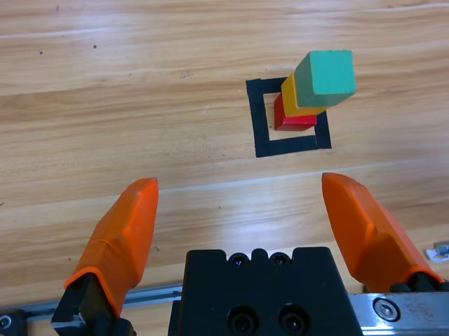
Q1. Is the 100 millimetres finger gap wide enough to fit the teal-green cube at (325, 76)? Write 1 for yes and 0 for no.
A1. 1

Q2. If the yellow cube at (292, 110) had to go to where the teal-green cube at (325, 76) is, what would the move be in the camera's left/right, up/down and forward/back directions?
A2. Right 17 millimetres / up 19 millimetres / back 52 millimetres.

